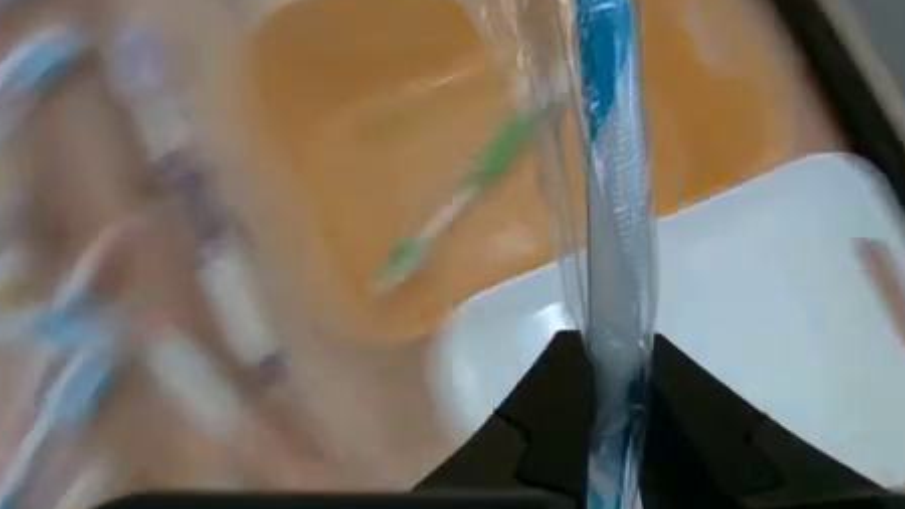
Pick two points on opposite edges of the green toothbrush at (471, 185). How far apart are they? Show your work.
True span ≈ 12.0 cm
Edges: (375, 292), (535, 115)
Apparent span = √((535 - 375)² + (292 - 115)²) = 239 px
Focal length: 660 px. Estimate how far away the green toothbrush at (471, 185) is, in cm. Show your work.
Distance from the camera = focal length · true span / apparent span = 660 · 12.0 / 239 = 33.1 cm
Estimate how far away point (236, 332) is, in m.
0.295
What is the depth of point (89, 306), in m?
0.286
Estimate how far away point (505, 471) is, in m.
0.062
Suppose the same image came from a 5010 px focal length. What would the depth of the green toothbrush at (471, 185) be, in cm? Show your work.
Distance from the camera = focal length · true span / apparent span = 5010 · 12.0 / 239 = 251.5 cm
